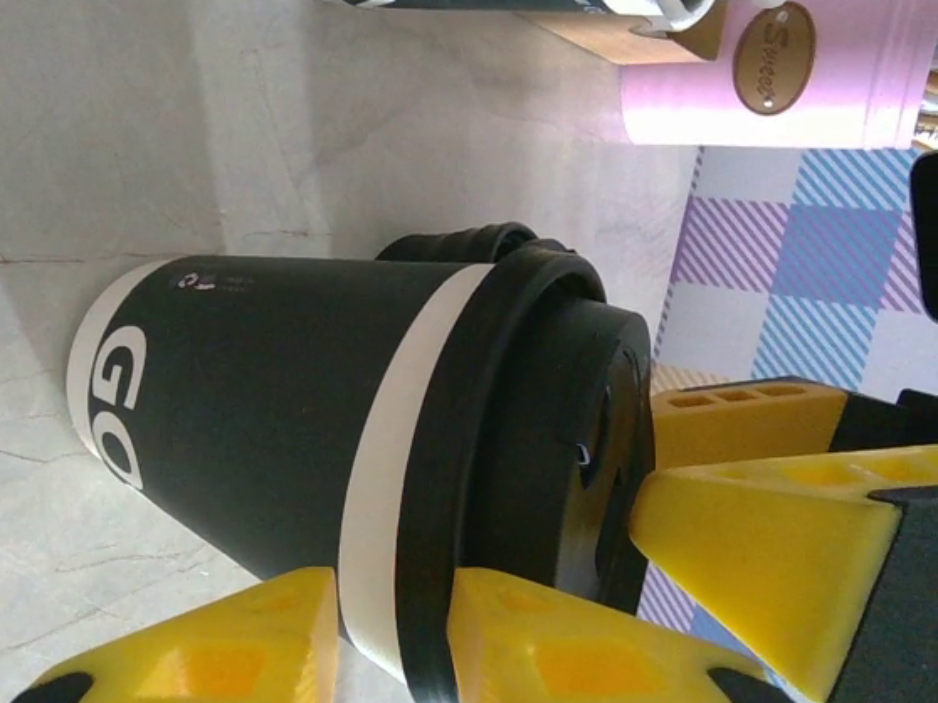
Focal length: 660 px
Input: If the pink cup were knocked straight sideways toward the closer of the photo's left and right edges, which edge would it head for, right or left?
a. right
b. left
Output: a. right
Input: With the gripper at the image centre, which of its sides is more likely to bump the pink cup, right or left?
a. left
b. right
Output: b. right
